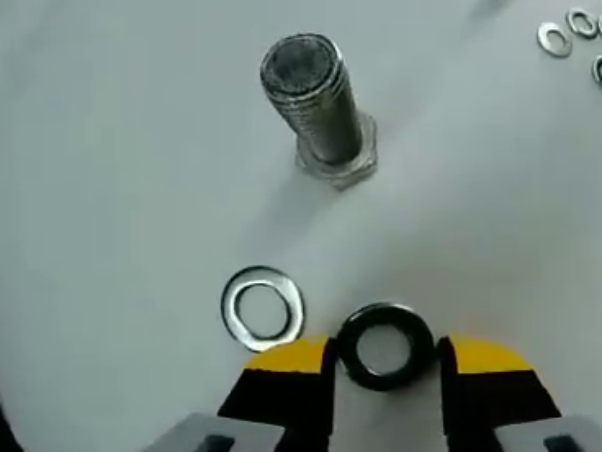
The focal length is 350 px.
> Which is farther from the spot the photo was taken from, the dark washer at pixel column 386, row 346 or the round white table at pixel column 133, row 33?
Comparing how far the dark washer at pixel column 386, row 346 and the round white table at pixel column 133, row 33 are from the camera, the farther is the round white table.
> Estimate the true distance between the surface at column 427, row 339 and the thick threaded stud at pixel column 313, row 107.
The surface at column 427, row 339 and the thick threaded stud at pixel column 313, row 107 are 9.4 centimeters apart.
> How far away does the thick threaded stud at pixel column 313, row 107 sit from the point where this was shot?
The distance between the lens and the thick threaded stud at pixel column 313, row 107 is 7.5 centimeters.
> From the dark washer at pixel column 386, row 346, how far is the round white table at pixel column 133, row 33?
A string stretched from the dark washer at pixel column 386, row 346 to the round white table at pixel column 133, row 33 would measure 21.6 centimeters.
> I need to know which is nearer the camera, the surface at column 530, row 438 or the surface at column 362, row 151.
In the comparison between the surface at column 530, row 438 and the surface at column 362, row 151, the closer to the camera is the surface at column 530, row 438.
